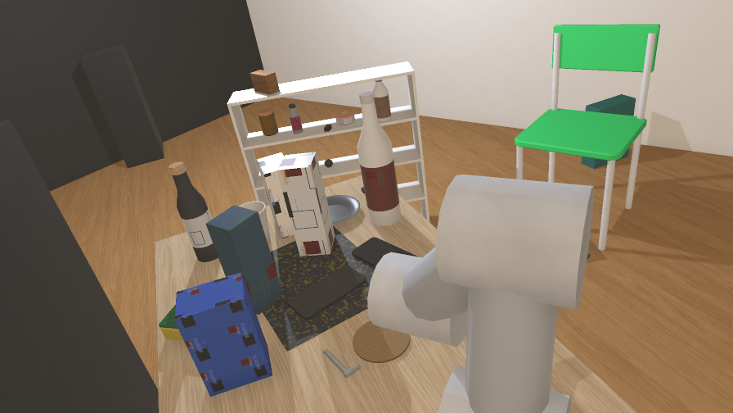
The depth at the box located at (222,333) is 71.2 centimetres.
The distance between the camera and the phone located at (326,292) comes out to 92.3 centimetres.
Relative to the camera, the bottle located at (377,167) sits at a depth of 103.5 centimetres.
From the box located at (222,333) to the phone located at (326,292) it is 25.2 centimetres.
